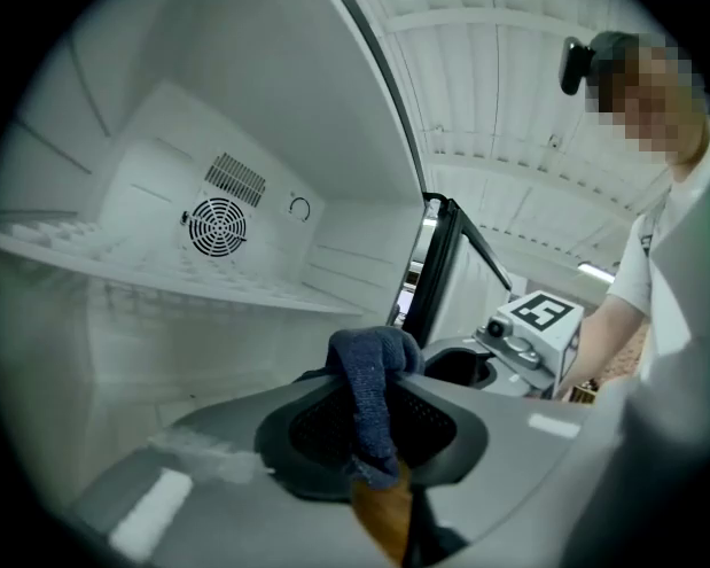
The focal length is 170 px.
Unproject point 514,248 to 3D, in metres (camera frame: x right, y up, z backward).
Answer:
(2.772, 0.634, -2.333)

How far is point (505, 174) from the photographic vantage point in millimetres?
1304

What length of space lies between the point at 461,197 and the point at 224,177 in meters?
2.98

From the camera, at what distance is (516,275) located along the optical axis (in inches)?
100.85

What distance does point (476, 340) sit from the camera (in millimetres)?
168

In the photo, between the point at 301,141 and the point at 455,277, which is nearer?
the point at 301,141

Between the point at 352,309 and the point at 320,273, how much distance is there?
102mm

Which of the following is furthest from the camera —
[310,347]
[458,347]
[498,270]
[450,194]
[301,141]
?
[450,194]

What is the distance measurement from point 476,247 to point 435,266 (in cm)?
14.0

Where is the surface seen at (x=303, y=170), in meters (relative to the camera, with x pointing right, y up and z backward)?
(-0.088, 0.191, -0.257)

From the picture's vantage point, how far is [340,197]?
12.45 inches

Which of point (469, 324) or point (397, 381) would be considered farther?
point (469, 324)

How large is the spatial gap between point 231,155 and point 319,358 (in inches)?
13.79

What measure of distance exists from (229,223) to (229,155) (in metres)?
0.10

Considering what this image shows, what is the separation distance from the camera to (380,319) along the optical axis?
257mm

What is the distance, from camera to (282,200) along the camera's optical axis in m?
0.28

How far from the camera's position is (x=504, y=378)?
0.11 meters

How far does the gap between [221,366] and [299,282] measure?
0.22 meters

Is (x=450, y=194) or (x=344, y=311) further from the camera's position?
(x=450, y=194)

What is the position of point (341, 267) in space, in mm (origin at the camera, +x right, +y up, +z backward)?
(-24, 28, -305)

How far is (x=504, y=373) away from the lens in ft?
0.37

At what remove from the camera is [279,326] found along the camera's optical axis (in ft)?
1.14

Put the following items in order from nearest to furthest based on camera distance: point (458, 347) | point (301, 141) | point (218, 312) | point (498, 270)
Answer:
point (458, 347)
point (301, 141)
point (218, 312)
point (498, 270)
